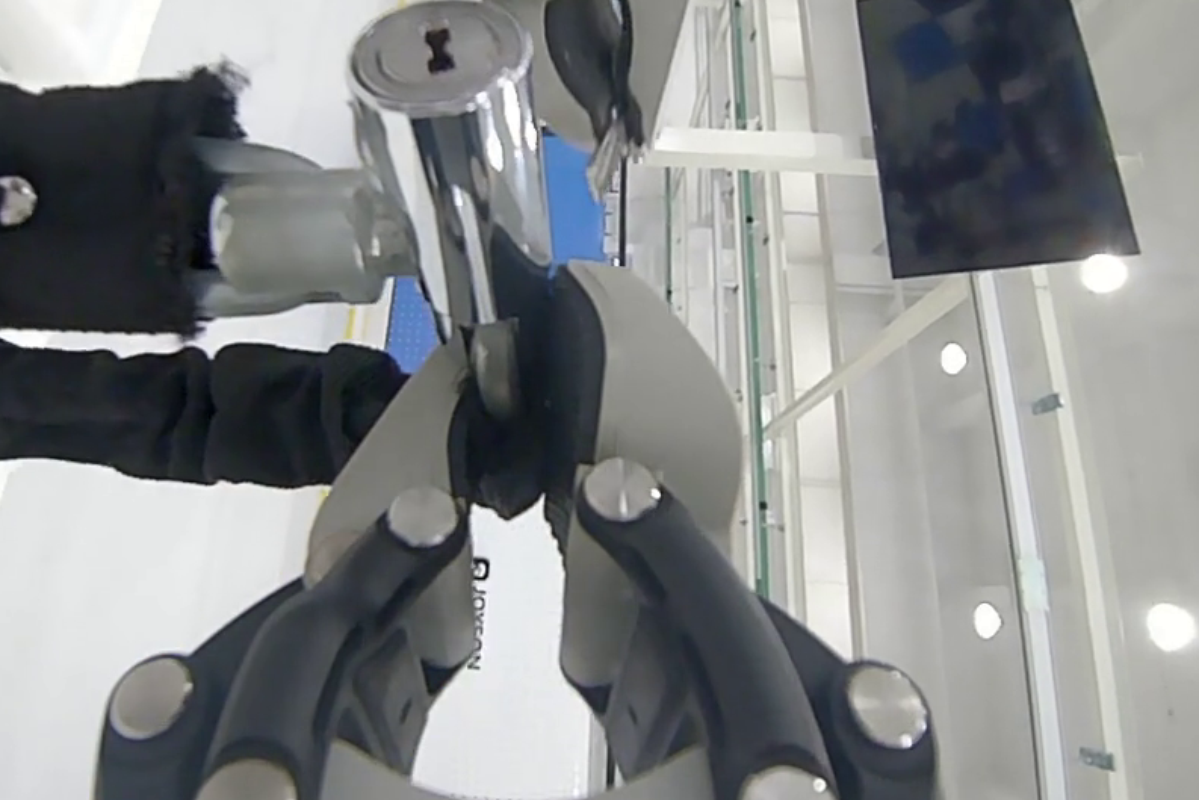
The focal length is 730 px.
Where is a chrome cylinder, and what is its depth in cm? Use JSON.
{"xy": [445, 120], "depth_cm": 7.8}
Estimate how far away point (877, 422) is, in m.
4.495
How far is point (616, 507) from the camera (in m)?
0.086
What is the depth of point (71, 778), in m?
1.321
